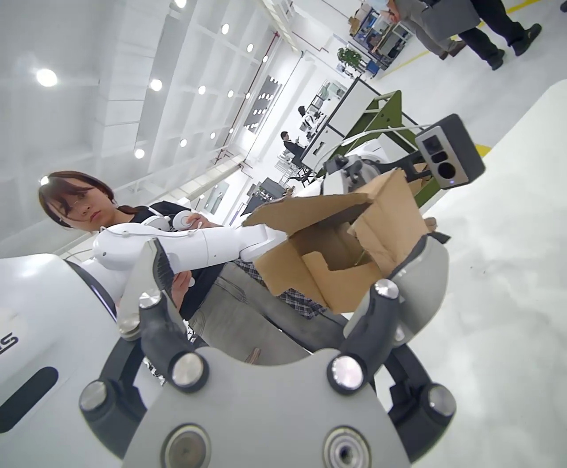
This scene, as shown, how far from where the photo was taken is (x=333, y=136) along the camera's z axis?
53.98 inches

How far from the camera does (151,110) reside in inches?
156.14

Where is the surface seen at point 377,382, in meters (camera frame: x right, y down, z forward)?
(0.176, 0.291, 0.359)

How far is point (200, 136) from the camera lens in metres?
5.464

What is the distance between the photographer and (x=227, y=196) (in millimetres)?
5898

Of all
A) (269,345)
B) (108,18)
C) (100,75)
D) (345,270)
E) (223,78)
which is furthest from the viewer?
(223,78)

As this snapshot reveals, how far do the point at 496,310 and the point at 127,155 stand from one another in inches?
201.31

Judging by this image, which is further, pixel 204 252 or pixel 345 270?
pixel 204 252

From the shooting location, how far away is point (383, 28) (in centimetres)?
344.1

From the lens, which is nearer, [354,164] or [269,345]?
[354,164]

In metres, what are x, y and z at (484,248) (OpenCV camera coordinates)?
(0.325, 0.044, 0.314)

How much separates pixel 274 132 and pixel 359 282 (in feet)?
19.445

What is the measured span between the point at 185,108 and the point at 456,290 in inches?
213.32

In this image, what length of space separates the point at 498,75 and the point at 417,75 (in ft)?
5.455

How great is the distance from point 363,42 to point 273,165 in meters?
3.196

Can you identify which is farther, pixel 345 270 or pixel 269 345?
pixel 269 345

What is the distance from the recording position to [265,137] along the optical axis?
5675mm

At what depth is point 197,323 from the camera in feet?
2.104

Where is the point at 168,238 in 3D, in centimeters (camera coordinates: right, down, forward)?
(-22.3, 3.5, 41.7)

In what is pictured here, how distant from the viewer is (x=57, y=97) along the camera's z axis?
267.0 centimetres

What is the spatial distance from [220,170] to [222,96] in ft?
6.162

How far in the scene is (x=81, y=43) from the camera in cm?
261.2

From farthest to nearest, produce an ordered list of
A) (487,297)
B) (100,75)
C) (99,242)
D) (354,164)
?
(100,75) → (99,242) → (487,297) → (354,164)
